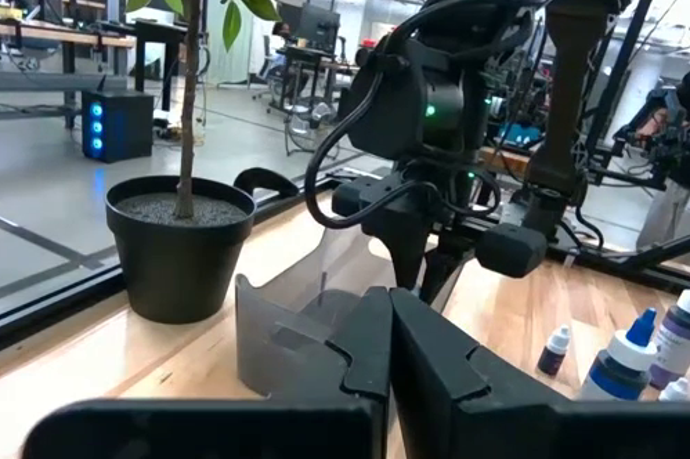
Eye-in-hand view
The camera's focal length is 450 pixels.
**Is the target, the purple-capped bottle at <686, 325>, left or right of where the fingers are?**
Right.

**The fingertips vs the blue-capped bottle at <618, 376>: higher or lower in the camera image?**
Higher.

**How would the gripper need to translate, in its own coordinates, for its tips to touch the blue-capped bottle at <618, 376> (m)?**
0.171 meters to the right, 0.140 meters down, 0.157 meters forward.

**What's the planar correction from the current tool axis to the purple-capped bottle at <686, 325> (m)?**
0.295 meters to the right, 0.162 meters down.

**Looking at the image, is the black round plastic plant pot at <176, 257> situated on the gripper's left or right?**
Left.

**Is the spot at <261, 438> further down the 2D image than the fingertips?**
Yes.

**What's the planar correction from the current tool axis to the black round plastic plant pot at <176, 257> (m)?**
0.147 meters to the left, 0.078 meters down.

